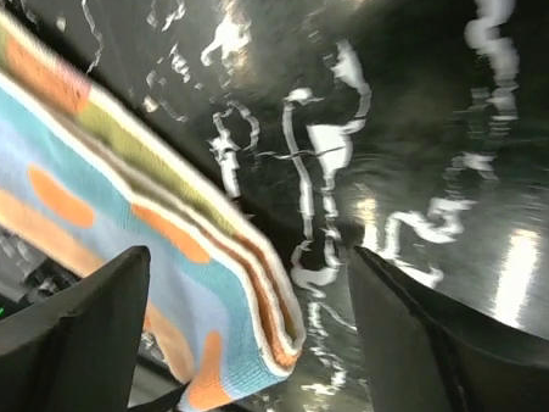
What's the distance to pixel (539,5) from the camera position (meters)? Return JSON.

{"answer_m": 0.105}

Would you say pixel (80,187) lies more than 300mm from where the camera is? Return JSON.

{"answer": false}

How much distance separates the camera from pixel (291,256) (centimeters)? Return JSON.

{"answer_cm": 21.1}

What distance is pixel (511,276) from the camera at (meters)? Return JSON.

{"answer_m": 0.157}

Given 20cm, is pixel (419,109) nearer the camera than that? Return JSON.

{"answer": true}

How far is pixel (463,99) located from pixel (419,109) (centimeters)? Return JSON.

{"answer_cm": 1.2}

